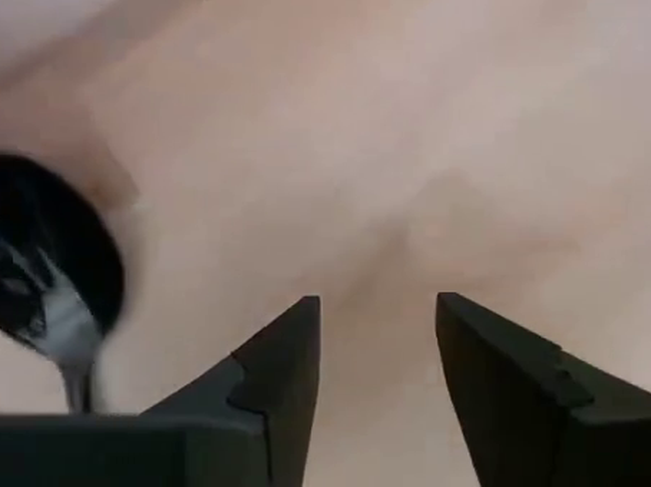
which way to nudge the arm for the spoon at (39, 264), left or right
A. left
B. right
A
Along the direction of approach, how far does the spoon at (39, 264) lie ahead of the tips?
7 mm
